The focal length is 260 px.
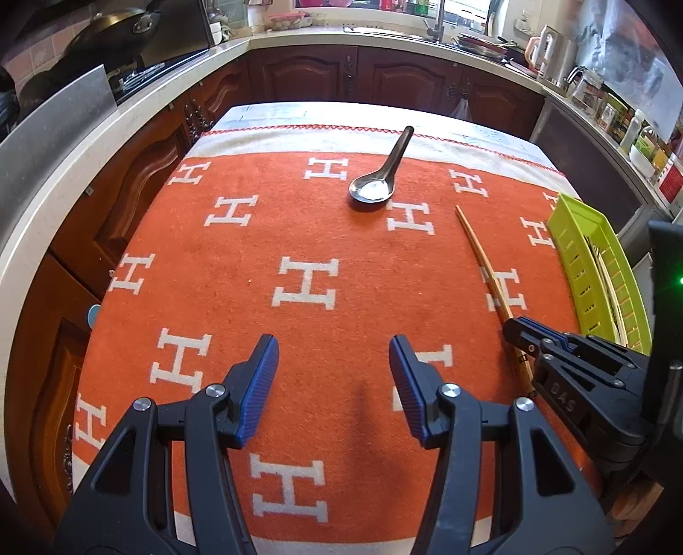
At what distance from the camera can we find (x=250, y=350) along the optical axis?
16.7 cm

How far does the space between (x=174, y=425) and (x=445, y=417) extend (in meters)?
0.089

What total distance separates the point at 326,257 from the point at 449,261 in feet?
0.351

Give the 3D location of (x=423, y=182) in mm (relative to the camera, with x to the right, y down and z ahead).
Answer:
(101, -98, 274)

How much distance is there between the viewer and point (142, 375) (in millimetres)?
148

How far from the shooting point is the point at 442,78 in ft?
2.163

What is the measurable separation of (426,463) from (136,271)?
283 millimetres

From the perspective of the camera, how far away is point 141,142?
0.288m

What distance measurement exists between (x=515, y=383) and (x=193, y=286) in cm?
26.7

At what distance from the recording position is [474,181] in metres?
0.284

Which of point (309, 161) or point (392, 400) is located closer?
point (392, 400)

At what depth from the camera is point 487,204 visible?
0.261 m

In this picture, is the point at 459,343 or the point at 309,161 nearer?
the point at 459,343

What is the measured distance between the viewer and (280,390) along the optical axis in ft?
0.502

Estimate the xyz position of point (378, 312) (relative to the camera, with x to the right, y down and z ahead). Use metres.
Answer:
(0.032, 0.031, 0.186)

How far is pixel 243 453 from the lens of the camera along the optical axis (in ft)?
0.419

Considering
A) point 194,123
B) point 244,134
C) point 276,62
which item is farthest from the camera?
point 276,62

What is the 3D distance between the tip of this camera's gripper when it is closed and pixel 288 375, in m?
0.053

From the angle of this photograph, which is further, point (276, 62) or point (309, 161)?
point (276, 62)

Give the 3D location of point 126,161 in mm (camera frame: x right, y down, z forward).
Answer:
(-299, -156, 268)

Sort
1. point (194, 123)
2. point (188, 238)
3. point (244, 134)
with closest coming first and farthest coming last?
point (188, 238) < point (244, 134) < point (194, 123)

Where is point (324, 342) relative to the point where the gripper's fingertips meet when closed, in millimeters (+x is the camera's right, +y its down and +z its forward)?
(-6, 15, 42)

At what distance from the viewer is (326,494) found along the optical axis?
0.115 metres

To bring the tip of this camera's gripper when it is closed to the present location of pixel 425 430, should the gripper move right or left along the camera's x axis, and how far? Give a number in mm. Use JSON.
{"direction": "right", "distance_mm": 28}

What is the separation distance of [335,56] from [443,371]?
0.876 meters

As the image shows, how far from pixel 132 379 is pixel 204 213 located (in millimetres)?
171

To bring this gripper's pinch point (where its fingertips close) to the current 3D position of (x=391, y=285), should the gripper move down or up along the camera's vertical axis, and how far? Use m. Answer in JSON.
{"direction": "up", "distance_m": 0.022}
